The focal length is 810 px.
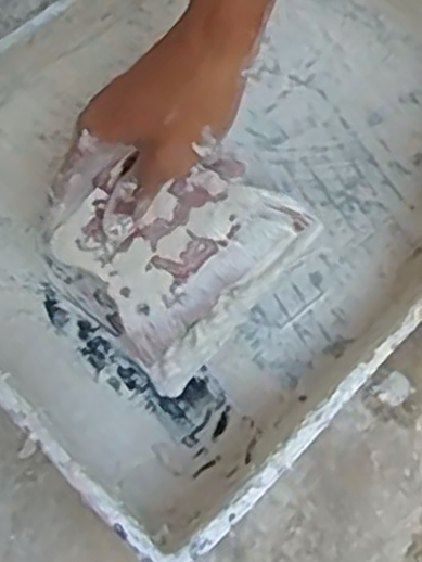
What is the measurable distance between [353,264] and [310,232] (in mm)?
46

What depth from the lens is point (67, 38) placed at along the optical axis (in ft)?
1.64

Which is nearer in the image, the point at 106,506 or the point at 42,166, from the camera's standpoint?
the point at 106,506

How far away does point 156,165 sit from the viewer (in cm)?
39.8

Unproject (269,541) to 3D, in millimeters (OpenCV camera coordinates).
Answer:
(31, 137, 450)

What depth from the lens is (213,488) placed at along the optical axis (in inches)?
17.73

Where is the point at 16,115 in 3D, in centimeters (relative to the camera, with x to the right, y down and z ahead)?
(-12.0, -10.2, 49.1)

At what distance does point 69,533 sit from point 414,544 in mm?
183

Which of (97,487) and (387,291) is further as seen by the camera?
(387,291)

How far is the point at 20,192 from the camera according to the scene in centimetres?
49.4

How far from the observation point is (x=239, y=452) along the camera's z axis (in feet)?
1.50

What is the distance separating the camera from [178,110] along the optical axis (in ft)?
1.24

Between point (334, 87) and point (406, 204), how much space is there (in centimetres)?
9.1

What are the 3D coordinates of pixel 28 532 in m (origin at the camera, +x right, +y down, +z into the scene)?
(-0.098, 0.133, 0.449)

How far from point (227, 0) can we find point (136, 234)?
0.445 feet

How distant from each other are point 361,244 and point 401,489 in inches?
5.35

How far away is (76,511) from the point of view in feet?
1.49

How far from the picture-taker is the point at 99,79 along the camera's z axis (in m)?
0.51

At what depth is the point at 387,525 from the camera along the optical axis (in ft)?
1.49

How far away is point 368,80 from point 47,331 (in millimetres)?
254
